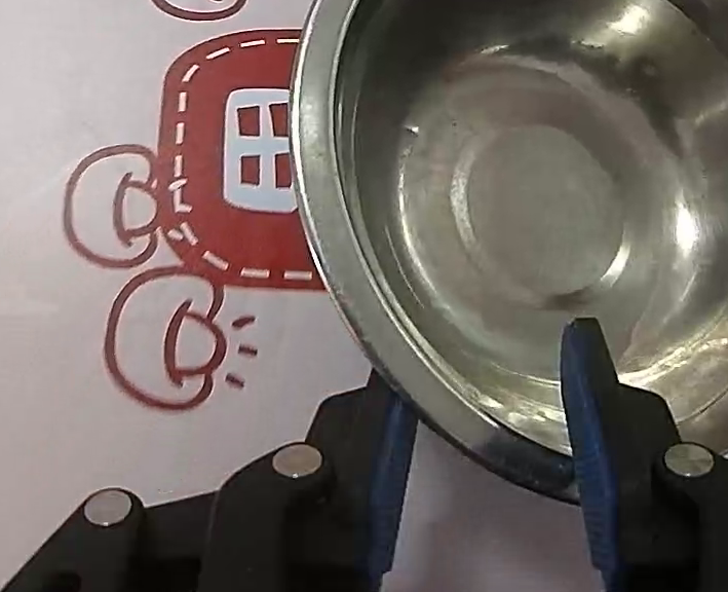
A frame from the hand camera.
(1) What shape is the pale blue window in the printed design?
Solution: It is a rectangle with rounded corners.
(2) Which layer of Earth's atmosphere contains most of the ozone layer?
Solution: Most of the ozone layer is in the stratosphere.
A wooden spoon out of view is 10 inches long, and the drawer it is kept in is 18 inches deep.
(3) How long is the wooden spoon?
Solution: 10 inches
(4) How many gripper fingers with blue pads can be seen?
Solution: Two
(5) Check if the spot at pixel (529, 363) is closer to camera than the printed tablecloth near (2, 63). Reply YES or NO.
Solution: YES
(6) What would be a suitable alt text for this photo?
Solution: A black and blue gripper straddles the rim of a shiny metal bowl on a white surface with a red cartoon print.
